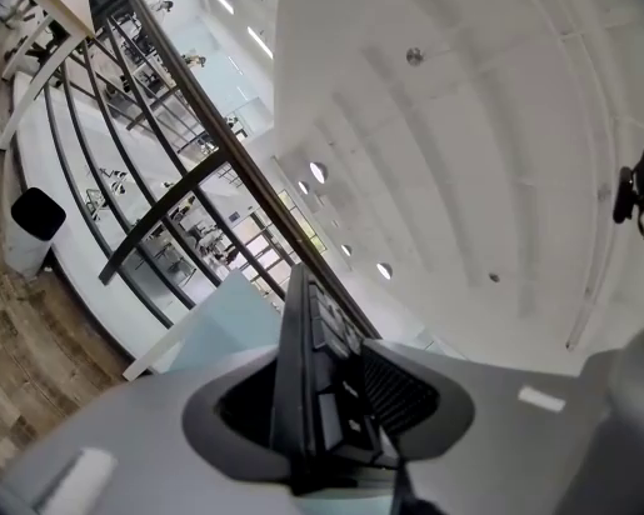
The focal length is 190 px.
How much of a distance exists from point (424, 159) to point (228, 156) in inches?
129.57

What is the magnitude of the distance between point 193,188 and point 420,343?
5608mm

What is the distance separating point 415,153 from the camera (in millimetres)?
2810

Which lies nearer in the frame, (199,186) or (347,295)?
(199,186)

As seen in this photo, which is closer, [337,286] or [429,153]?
[337,286]

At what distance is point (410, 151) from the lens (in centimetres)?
287.2

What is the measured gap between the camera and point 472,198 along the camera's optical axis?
7.971 feet

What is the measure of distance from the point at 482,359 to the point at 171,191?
5128 millimetres

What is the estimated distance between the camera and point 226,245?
667.9cm

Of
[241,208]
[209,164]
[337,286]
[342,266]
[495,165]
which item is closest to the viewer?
[209,164]

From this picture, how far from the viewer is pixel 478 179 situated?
2132 millimetres

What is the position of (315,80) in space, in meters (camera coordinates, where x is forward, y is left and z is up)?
(2.626, 0.142, 3.199)

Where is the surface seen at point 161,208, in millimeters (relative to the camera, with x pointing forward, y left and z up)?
(586, 614, 185)

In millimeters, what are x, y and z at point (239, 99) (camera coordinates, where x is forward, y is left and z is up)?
(3566, 2057, 3854)

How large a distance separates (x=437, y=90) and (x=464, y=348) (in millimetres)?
4816

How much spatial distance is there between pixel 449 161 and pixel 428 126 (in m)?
0.63

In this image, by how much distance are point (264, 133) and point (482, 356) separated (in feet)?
23.51

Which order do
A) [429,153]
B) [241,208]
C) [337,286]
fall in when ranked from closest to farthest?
1. [337,286]
2. [429,153]
3. [241,208]

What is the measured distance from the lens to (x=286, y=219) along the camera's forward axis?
2.252ft

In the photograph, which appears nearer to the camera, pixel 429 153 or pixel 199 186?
pixel 199 186

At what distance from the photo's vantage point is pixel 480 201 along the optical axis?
2326 mm

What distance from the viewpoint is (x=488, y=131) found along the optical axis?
5.073 ft

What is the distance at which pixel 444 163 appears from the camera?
8.109ft
